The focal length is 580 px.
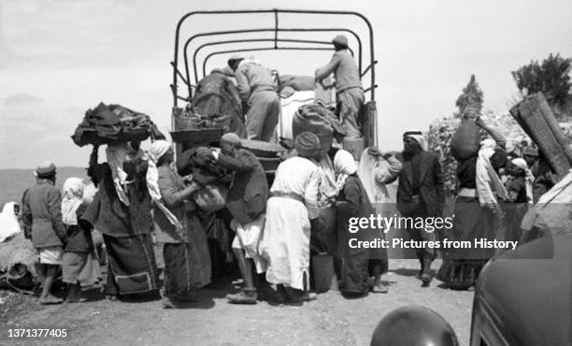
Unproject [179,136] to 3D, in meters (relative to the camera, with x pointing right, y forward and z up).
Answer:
(-1.15, 6.34, 0.39)

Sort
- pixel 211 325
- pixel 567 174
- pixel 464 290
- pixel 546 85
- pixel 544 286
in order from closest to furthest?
pixel 544 286 → pixel 567 174 → pixel 211 325 → pixel 464 290 → pixel 546 85

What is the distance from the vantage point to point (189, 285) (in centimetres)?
598

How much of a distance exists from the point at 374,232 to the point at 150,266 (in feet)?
8.17

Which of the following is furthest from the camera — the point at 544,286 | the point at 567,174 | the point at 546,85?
the point at 546,85

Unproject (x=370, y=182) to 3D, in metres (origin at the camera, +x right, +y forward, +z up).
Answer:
(1.03, 7.09, -0.12)

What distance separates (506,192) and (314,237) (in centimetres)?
226

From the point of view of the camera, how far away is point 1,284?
6.79 meters

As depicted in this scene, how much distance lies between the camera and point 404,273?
767 cm

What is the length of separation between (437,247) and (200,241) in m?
3.07

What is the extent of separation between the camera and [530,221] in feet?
9.43

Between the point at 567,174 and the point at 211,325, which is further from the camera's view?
the point at 211,325

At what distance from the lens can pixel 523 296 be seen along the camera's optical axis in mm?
1680

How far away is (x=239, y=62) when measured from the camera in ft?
28.2

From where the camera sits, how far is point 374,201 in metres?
7.02

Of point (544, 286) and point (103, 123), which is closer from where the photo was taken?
point (544, 286)

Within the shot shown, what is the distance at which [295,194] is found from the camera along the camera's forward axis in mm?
6199

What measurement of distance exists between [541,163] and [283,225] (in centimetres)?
300

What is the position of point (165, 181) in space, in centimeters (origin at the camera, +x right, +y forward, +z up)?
(-124, 603, -9)

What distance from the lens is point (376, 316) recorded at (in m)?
5.80

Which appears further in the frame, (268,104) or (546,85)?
(546,85)

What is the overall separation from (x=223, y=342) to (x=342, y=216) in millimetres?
2239

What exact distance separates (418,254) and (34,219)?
4416 mm
